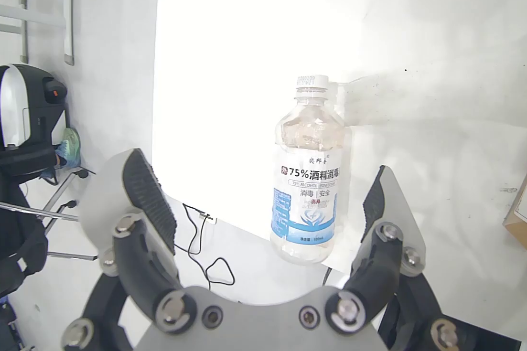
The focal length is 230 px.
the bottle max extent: 0.174 m
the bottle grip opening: 0.061 m
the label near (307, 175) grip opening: 0.059 m
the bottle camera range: 0.197 m
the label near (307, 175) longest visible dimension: 0.089 m
